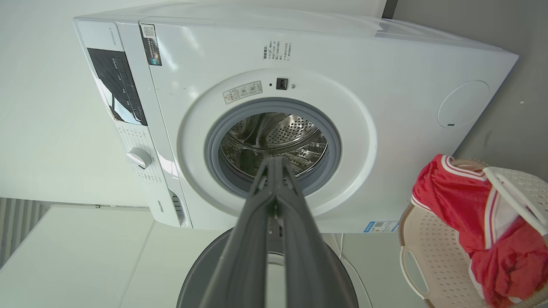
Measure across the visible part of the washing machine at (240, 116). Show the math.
True size: about 80.5 cm
Edge pixels: (109, 113), (474, 123)
Apparent size = sqrt((474 - 109)^2 + (123 - 113)^2) = 365 px
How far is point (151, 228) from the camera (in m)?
1.44
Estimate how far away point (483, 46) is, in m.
0.39
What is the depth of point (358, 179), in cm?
58.0
